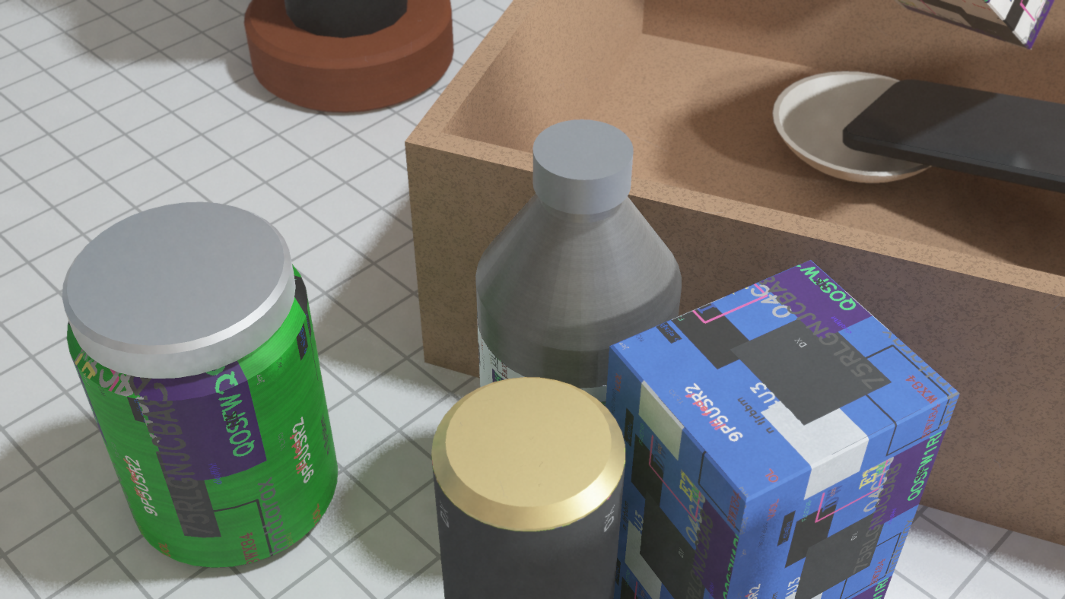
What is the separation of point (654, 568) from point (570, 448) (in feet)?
0.268

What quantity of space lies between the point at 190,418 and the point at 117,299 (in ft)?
0.147

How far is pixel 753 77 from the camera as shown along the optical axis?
0.687 metres

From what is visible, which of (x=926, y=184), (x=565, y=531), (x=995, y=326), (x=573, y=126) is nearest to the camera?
(x=565, y=531)

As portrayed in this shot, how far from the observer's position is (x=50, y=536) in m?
0.464

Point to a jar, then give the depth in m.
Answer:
[204,380], 0.384 m

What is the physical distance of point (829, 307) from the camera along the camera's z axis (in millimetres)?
366

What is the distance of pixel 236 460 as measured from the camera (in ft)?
1.342

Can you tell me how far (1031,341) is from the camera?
0.403 meters

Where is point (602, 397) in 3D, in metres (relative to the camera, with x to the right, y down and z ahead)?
(0.022, 0.032, 0.387)

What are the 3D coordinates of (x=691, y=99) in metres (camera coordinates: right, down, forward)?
(0.088, -0.111, 0.671)

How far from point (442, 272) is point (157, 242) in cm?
12.1

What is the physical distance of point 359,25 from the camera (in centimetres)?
65.5

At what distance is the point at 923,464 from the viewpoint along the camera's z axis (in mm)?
360

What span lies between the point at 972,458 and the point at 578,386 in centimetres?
16.7

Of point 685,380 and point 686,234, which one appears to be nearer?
point 685,380

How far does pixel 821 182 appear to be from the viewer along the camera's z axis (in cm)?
61.8

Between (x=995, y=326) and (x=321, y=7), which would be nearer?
(x=995, y=326)
